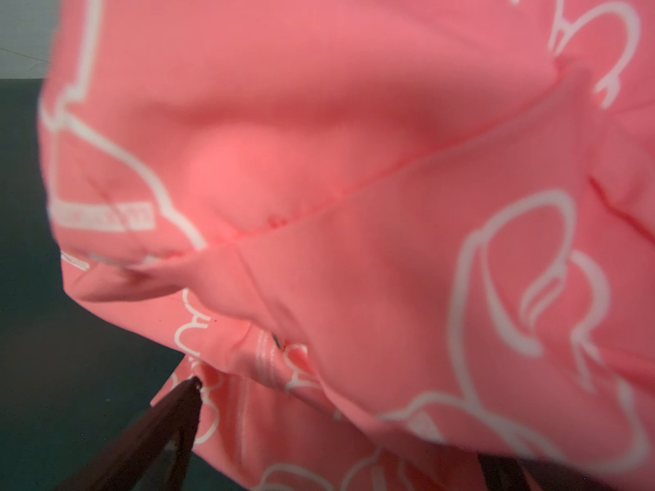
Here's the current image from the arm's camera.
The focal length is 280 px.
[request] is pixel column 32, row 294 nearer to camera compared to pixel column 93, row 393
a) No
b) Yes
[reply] a)
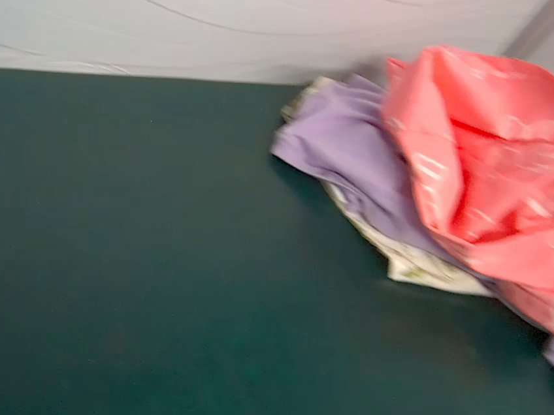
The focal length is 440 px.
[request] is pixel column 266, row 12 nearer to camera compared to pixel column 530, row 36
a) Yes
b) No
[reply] a)
